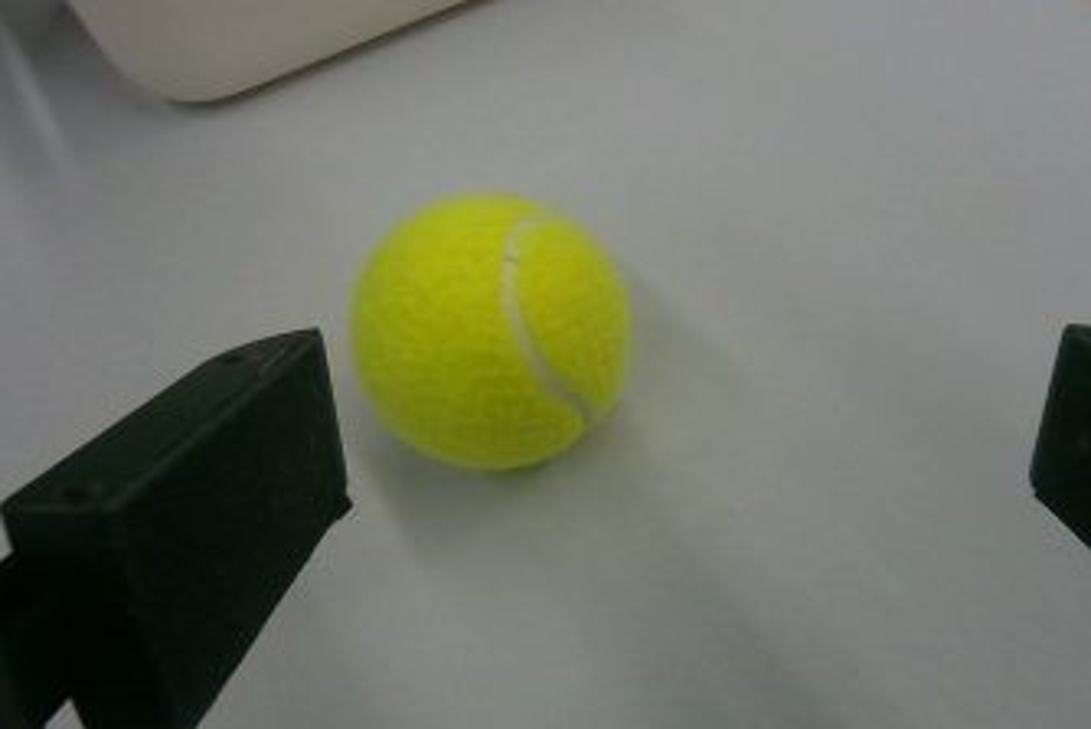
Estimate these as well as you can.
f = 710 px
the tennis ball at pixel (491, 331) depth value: 15 centimeters
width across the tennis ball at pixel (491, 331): 6 centimeters
